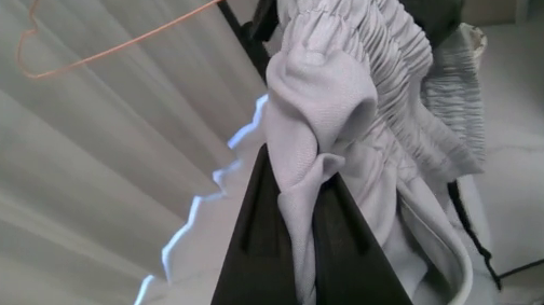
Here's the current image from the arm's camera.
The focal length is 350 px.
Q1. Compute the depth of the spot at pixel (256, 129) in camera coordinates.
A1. 170.7 centimetres

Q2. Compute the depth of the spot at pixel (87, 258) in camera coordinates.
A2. 119.8 centimetres

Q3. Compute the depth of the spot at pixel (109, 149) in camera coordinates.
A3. 118.6 centimetres

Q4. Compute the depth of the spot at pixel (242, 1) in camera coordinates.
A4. 149.6 centimetres

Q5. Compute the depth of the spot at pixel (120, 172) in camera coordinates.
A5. 123.3 centimetres

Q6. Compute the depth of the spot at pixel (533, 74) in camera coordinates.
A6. 124.6 centimetres

